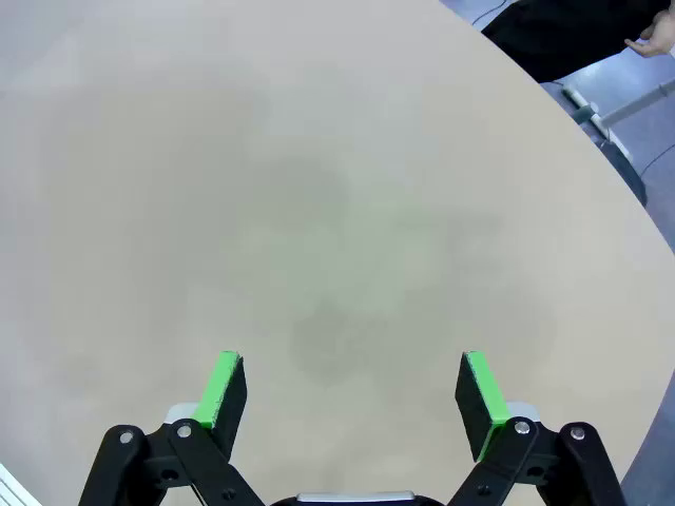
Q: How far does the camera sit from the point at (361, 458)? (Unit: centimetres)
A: The depth is 25.4 cm.
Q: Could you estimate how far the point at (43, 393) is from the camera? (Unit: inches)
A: The depth is 8.5 in.
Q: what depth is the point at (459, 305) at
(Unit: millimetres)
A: 279 mm or so.
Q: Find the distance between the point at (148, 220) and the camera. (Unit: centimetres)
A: The point at (148, 220) sits about 24.8 cm away.
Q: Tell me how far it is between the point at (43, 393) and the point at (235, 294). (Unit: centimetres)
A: Around 17.8 cm, point to point.
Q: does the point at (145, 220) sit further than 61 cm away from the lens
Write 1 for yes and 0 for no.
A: 0
